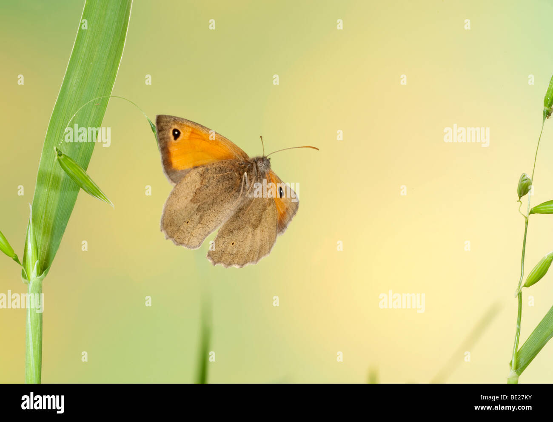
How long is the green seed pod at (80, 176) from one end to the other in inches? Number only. 0.7
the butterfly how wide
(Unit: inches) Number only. 1.8
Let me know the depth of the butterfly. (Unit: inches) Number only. 4.4
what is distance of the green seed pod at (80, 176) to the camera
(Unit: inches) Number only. 3.5
